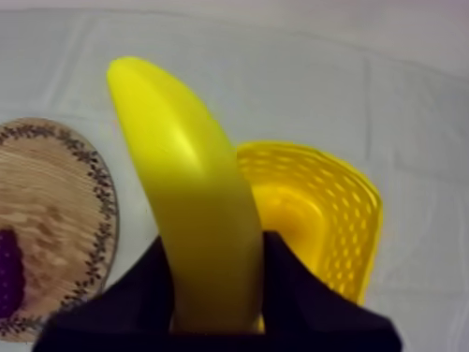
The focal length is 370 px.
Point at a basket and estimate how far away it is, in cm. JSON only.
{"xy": [316, 197], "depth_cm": 44.4}
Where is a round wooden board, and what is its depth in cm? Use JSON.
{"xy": [28, 174], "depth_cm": 43.9}
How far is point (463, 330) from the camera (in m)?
0.41
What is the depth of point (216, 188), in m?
0.10
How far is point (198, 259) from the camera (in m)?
0.11
